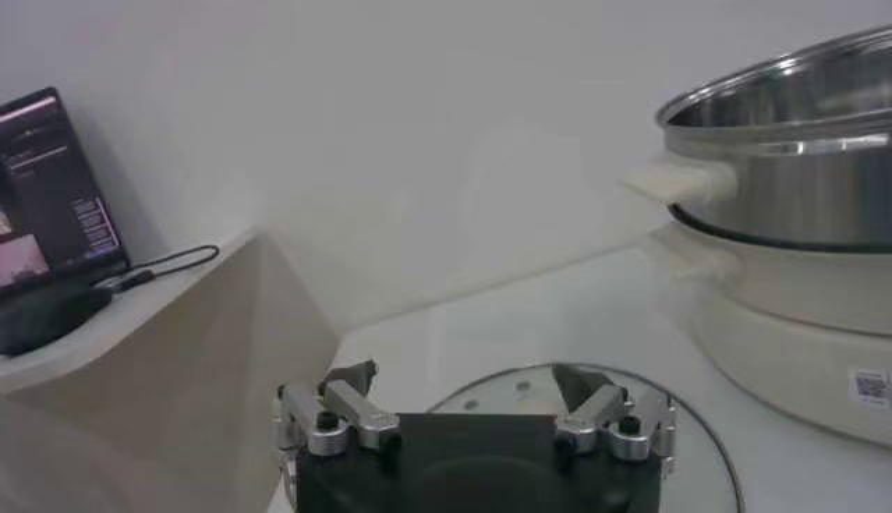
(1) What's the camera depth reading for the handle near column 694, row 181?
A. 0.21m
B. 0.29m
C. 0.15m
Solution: B
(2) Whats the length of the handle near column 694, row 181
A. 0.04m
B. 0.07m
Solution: B
